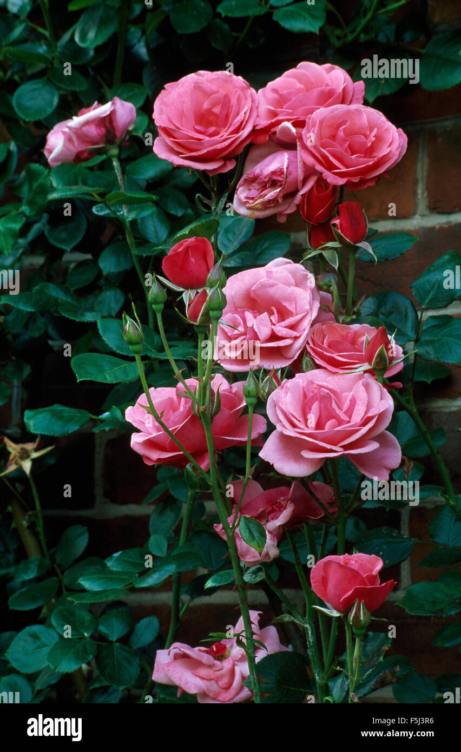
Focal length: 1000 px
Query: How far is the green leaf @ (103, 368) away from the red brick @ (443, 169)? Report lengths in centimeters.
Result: Somewhere around 35.5 centimeters.
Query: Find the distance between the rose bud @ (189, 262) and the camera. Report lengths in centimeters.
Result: I'd estimate 60.5 centimeters.
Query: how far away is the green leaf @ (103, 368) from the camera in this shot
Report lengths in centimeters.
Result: It's roughly 71.7 centimeters from the lens.
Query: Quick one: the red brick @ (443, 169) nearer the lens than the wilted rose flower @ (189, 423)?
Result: nope
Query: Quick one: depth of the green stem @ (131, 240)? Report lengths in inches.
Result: It's about 32.3 inches away.
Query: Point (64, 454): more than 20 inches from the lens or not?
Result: yep
